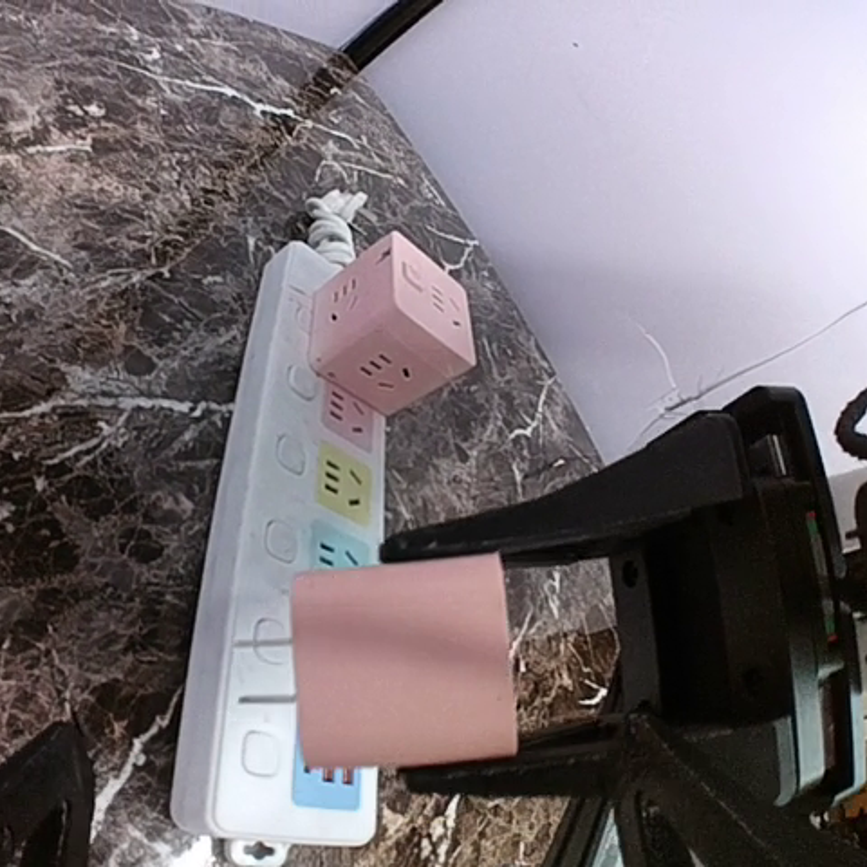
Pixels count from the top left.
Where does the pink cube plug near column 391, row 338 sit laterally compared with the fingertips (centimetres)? Right: 1.7 cm
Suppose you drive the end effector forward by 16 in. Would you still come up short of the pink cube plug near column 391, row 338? No
